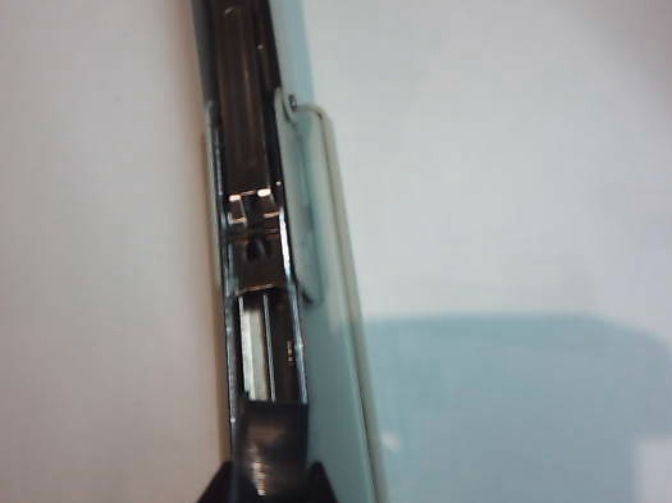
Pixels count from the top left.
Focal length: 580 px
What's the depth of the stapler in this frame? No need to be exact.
Roughly 128 millimetres.
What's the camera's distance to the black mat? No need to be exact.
I'd need a view that shows the black mat, and this one doesn't.
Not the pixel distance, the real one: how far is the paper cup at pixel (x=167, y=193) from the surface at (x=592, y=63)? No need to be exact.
The camera can't see the paper cup from here.
